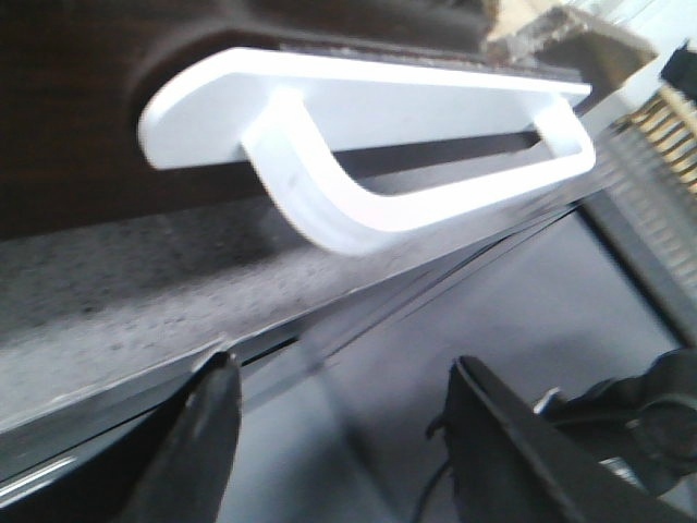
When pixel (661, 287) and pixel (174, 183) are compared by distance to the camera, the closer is pixel (174, 183).
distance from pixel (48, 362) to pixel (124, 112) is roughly 155 mm
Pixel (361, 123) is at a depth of 123 mm.
